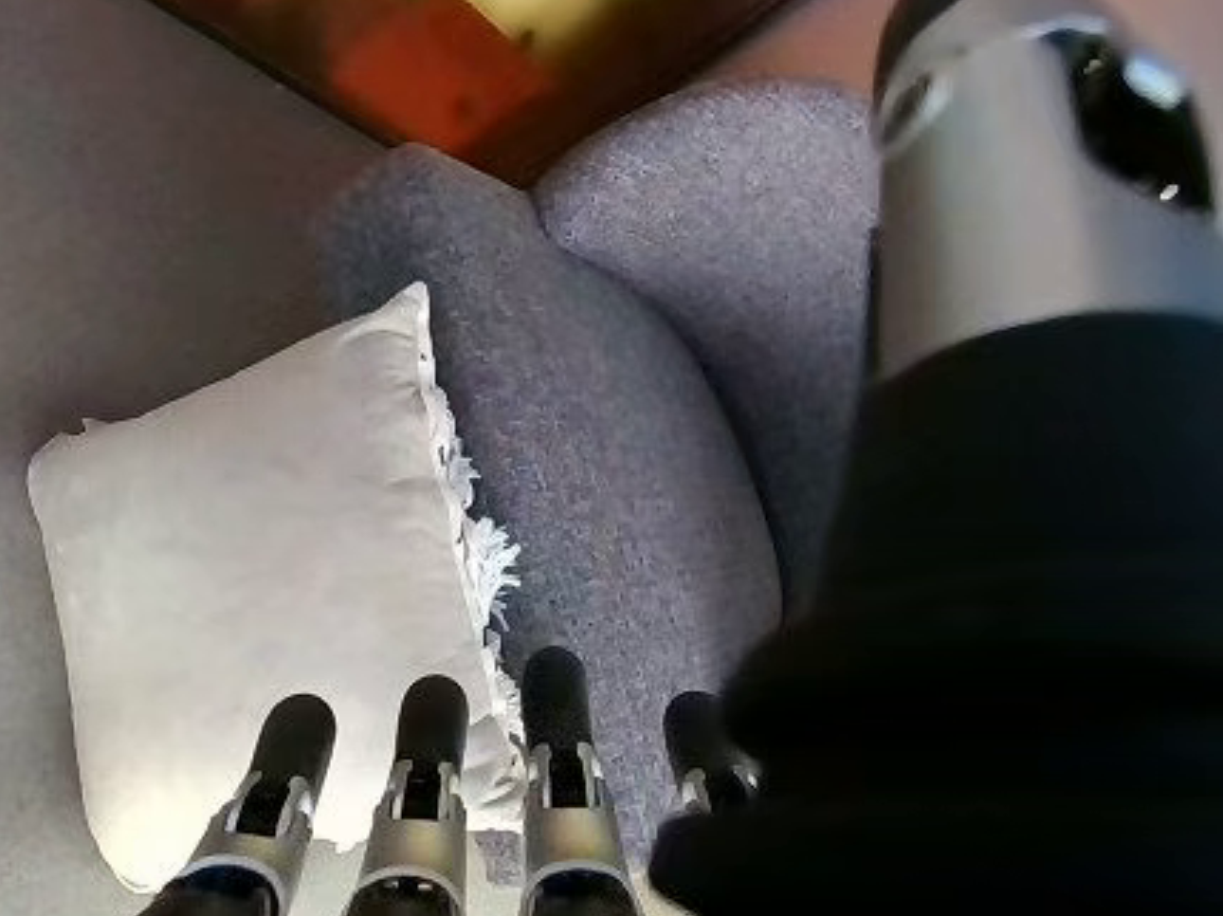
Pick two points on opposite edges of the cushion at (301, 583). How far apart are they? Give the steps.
True size ≈ 34.9 cm
Edges: (61, 627), (505, 546)
Size in pixels = √((505 - 61)² + (627 - 546)²) = 451 px
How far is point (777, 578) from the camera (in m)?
1.06
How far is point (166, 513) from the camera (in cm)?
64.4
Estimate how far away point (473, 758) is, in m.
0.57
